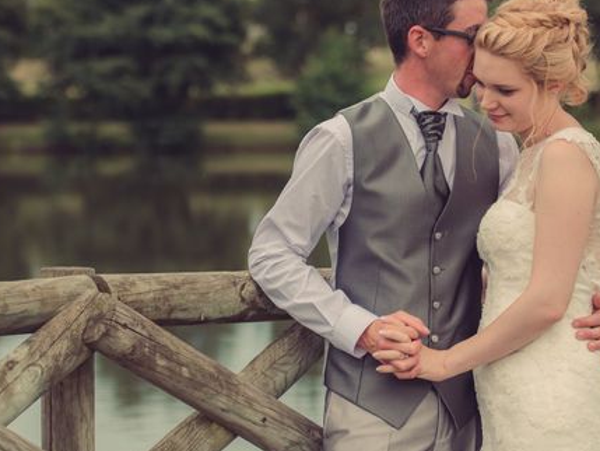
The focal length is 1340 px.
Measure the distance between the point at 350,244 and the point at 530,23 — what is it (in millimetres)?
734

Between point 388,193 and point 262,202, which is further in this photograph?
point 262,202

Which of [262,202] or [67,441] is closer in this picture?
[67,441]

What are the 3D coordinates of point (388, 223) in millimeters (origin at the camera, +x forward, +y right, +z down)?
(3440, 226, -5)

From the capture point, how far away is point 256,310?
380 centimetres

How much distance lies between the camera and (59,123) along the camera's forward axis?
56.5 meters

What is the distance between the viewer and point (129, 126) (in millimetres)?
58298

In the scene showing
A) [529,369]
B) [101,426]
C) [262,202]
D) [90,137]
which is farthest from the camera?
[90,137]

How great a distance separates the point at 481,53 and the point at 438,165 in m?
0.33

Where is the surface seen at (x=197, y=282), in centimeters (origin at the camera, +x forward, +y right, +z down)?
(372, -28, 16)

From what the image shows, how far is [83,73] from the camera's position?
5775cm

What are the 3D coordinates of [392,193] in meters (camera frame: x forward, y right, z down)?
(3.44, 0.24, -0.08)

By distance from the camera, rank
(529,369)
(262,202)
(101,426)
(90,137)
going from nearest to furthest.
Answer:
(529,369)
(101,426)
(262,202)
(90,137)

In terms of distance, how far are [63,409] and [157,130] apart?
54330mm

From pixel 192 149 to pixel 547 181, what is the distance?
53.5 meters

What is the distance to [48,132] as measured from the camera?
5645 centimetres

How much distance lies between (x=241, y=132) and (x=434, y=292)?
54487 mm

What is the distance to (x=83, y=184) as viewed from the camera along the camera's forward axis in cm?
3964

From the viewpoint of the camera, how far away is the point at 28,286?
11.2 ft

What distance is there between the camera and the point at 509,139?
3.75 meters

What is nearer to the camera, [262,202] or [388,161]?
[388,161]

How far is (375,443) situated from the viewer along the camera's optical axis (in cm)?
351

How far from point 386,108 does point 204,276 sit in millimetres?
700
